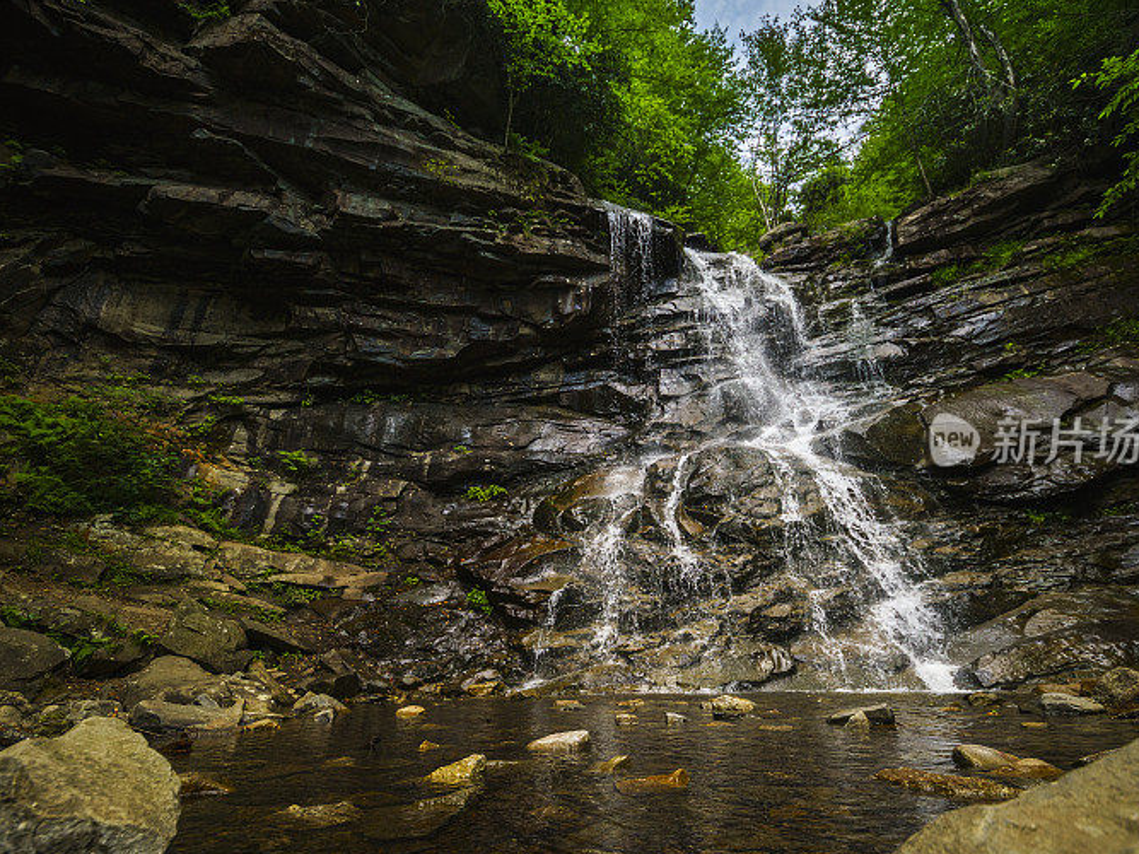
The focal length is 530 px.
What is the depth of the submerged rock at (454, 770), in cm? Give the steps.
Endpoints: (428, 782), (486, 758)
Physical span ~ 39.8 cm
Span in the image = sqrt((486 - 428)**2 + (782 - 758)**2) = 63 px
Depth = focal length * physical span / span in the image = 530 * 39.8 / 63 = 334.8 cm
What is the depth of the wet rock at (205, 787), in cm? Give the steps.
Endpoints: (179, 791), (232, 789)
Physical span ~ 31.6 cm
Span in the image = sqrt((232 - 179)**2 + (791 - 789)**2) = 53 px
Depth = focal length * physical span / span in the image = 530 * 31.6 / 53 = 316.0 cm
